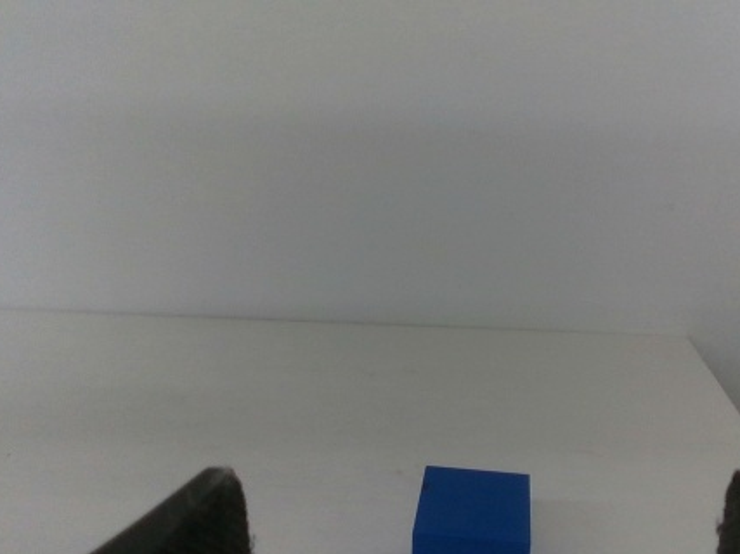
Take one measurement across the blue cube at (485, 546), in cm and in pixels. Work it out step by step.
True size ≈ 4.8 cm
Edges: (412, 543), (528, 549)
Apparent size = √((528 − 412)² + (549 − 543)²) = 116 px
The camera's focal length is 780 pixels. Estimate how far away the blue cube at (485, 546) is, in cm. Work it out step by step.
Depth = focal length × true size / apparent size = 780 × 4.8 / 116 = 32.3 cm
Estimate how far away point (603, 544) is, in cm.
40.8
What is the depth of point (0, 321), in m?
0.640
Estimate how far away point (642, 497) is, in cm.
44.8
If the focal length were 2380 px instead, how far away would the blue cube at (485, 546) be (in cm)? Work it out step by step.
Depth = focal length × true size / apparent size = 2380 × 4.8 / 116 = 98.5 cm
